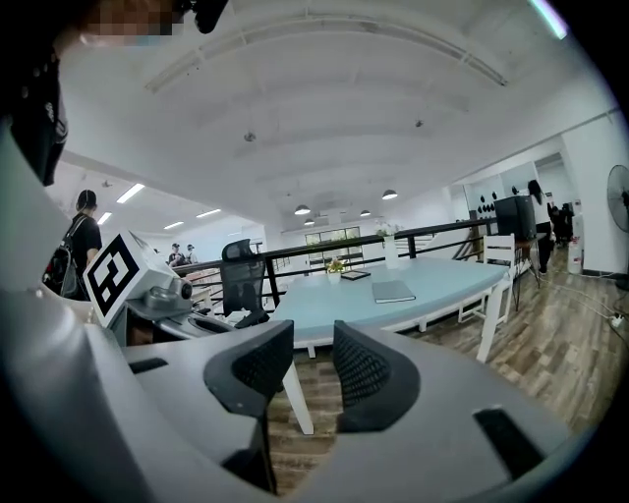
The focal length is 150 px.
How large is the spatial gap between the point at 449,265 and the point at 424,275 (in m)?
0.258

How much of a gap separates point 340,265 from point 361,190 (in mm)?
5554

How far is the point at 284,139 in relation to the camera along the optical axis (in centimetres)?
292.1

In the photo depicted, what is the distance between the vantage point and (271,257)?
1.341 metres

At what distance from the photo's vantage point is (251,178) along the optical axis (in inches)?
152.95

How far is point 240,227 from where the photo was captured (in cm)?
533.8

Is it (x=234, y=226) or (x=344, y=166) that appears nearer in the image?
(x=344, y=166)

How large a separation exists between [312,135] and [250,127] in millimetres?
1391

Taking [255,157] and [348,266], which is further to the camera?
[255,157]

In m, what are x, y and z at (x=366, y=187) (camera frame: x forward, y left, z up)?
(5.507, -2.030, 2.455)

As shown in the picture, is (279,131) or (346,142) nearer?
(279,131)

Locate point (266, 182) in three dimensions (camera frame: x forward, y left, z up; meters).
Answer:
(4.354, 1.530, 2.104)

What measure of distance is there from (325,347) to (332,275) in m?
0.895

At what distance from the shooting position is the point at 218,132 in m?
2.095

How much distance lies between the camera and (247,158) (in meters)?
3.193

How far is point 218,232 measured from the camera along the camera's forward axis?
5.109 metres

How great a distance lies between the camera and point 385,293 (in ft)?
1.876

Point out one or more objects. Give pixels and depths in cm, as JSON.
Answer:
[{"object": "notebook", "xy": [393, 290], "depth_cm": 58.1}]
